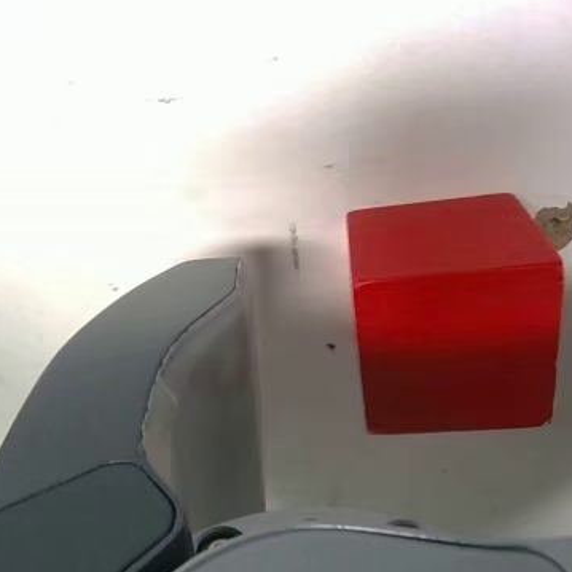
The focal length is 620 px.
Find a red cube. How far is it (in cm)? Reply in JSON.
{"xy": [456, 313], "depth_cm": 12.3}
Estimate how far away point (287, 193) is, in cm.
15.6
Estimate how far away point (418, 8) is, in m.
0.13
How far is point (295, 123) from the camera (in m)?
0.15
